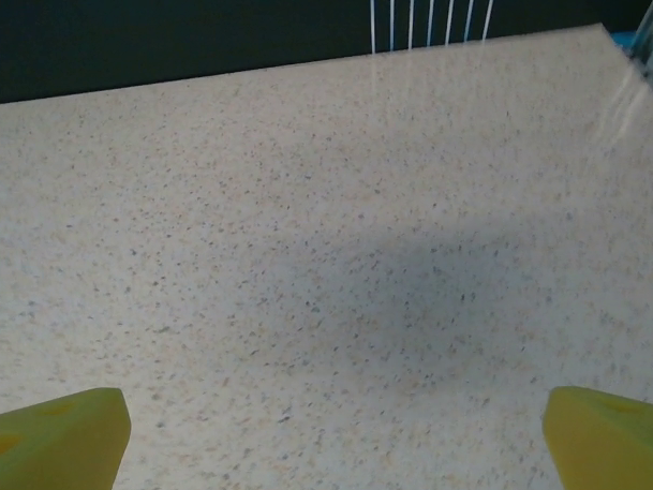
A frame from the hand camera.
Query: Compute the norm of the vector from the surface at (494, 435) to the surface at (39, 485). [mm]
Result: Roughly 213 mm
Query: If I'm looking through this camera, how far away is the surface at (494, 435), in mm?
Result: Roughly 219 mm
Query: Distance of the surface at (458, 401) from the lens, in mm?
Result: Roughly 231 mm
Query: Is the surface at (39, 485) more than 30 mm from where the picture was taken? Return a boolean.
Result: True
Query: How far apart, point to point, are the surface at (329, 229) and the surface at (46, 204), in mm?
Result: Roughly 248 mm
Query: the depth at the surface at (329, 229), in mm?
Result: Roughly 309 mm
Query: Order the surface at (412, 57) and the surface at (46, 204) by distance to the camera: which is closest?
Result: The surface at (46, 204)
